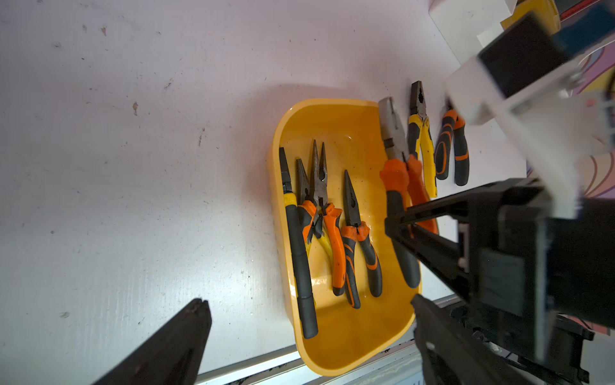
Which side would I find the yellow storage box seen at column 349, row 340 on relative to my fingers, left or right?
right
